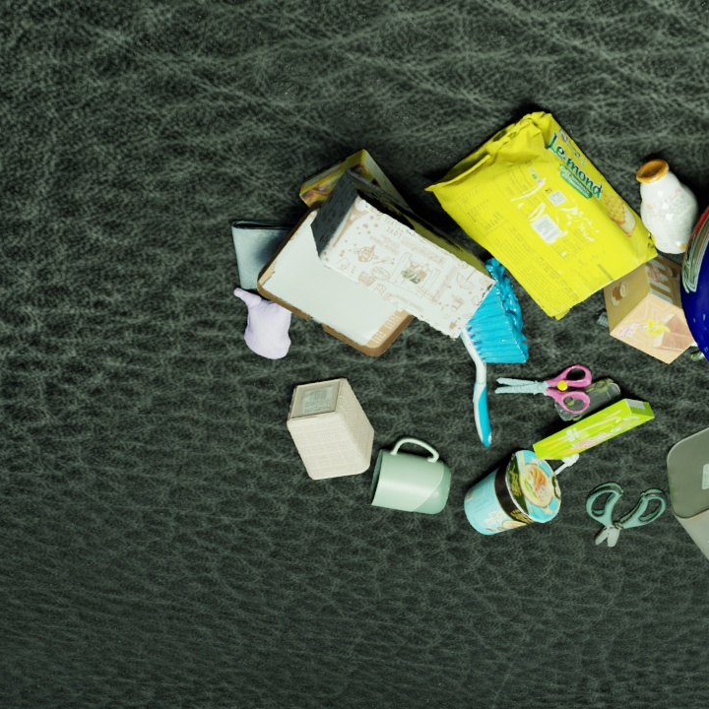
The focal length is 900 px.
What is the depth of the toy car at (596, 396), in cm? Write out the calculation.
Opposite edges: (559, 416), (617, 384)
Real size across the line of sight ≈ 9.1 cm
Size in pixels = √((617 − 559)² + (416 − 384)²) = 66 px
Depth = focal length × real size / size in pixels = 900 × 9.1 / 66 = 124.1 cm
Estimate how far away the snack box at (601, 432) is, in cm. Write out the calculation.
Opposite edges: (537, 456), (649, 403)
Real size across the line of sight ≈ 17.4 cm
Size in pixels = √((649 − 537)² + (456 − 403)²) = 124 px
Depth = focal length × real size / size in pixels = 900 × 17.4 / 124 = 126.3 cm
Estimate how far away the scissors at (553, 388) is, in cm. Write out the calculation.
Opposite edges: (497, 379), (589, 405)
Real size across the line of sight ≈ 13.0 cm
Size in pixels = √((589 − 497)² + (405 − 379)²) = 96 px
Depth = focal length × real size / size in pixels = 900 × 13.0 / 96 = 121.9 cm
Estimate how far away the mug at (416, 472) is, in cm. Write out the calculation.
Opposite edges: (372, 476), (451, 476)
Real size across the line of sight ≈ 11.7 cm
Size in pixels = 451 − 372 = 79 px
Depth = focal length × real size / size in pixels = 900 × 11.7 / 79 = 133.3 cm
